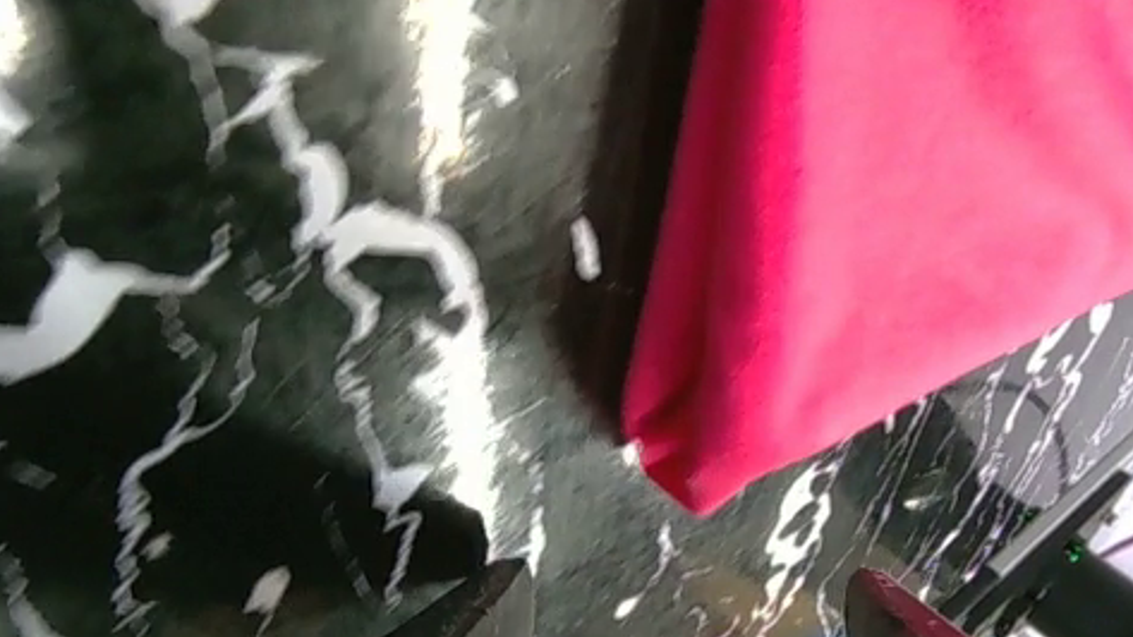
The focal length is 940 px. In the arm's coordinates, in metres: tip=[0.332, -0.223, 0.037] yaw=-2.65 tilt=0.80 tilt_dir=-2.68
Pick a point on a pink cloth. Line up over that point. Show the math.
Pink cloth: pixel (980, 99)
Going straight down, the gripper lands at: (588, 496)
Error right in the image ≈ 0.072 m
Error up in the image ≈ 0.051 m
Image right, in the arm's axes = (cos(yaw), sin(yaw)) = (cos(-2.65), sin(-2.65)) = (-0.882, -0.472)
Image up, in the arm's axes = (-sin(yaw), cos(yaw)) = (0.472, -0.882)
Move = error right × image right + error up × image up = 0.072 × (-0.882, -0.472) + 0.051 × (0.472, -0.882) = (-0.039, -0.079) m
New position = tip + move = (0.332, -0.223) + (-0.039, -0.079) = (0.293, -0.302) m
Length of the move = √((-0.039)² + (-0.079)²) = 0.088 m
Lined up before moving (within 0.02 m)? 0.088 ≥ 0.02, so no
